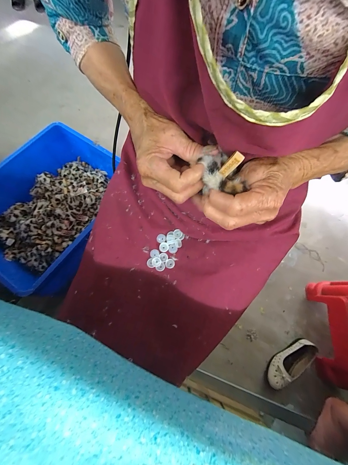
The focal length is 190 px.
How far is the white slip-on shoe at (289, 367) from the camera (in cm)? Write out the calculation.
Edge pixels: (267, 380), (315, 346)
True size parallel to the image plane ≈ 24.2 cm
Size in pixels = √((315 − 267)² + (380 − 346)²) = 59 px
Depth = focal length × true size / size in pixels = 190 × 24.2 / 59 = 77.9 cm
